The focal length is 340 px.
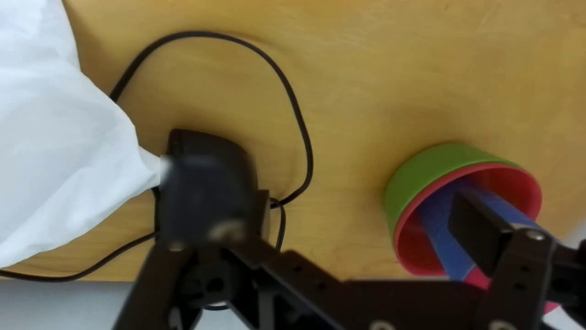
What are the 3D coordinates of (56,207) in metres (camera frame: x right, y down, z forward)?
(-0.127, 0.022, 0.180)

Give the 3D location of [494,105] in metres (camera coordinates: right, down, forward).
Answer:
(0.161, -0.049, 0.270)

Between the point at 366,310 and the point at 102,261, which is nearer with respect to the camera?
the point at 366,310

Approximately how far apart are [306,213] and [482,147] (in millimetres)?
164

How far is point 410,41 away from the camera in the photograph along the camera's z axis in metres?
0.229

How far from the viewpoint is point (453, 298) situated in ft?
0.289

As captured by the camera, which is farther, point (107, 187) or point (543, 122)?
point (543, 122)

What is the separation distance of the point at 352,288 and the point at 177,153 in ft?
0.518

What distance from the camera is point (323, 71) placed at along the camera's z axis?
229 mm

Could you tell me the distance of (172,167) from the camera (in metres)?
0.203

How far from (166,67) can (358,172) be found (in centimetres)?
16.7

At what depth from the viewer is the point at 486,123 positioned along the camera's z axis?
0.279 meters

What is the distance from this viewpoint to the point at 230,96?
227mm

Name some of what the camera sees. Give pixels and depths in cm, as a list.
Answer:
- black gadget [215, 144]: 22.5 cm
- blue cup [439, 220]: 26.4 cm
- green bowl [423, 176]: 25.4 cm

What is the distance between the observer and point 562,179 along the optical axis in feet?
1.097

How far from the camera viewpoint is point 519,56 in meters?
0.249

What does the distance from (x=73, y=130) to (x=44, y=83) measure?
0.086ft
